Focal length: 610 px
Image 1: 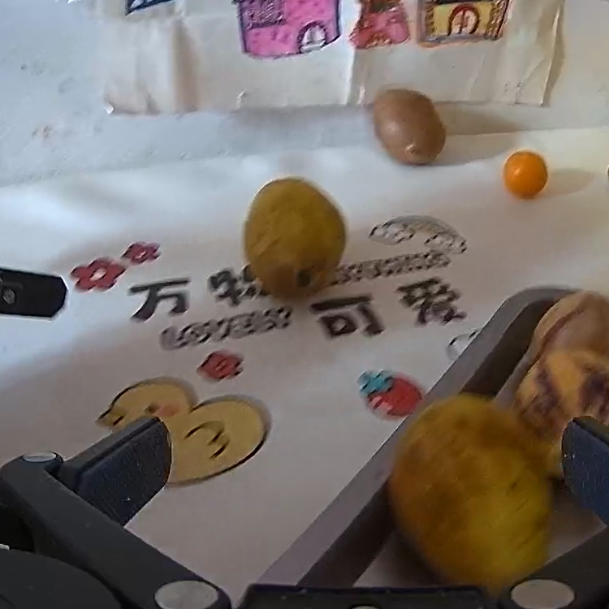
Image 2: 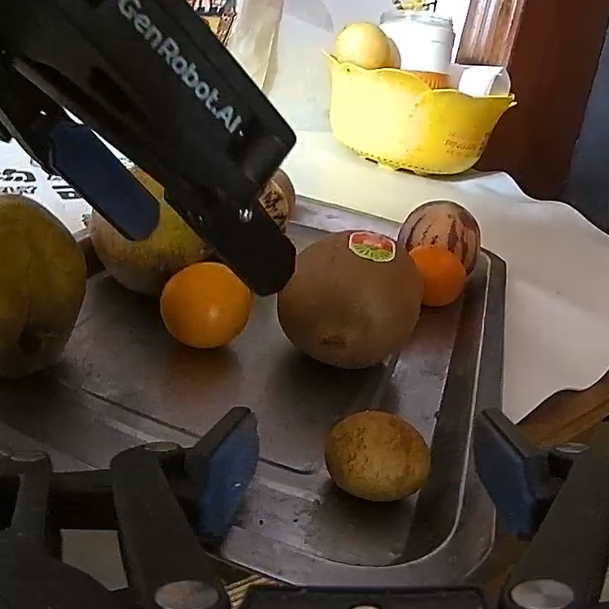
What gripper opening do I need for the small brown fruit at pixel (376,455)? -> 30 mm.
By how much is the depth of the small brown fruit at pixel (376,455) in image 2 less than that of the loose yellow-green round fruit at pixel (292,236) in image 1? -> 129 mm.
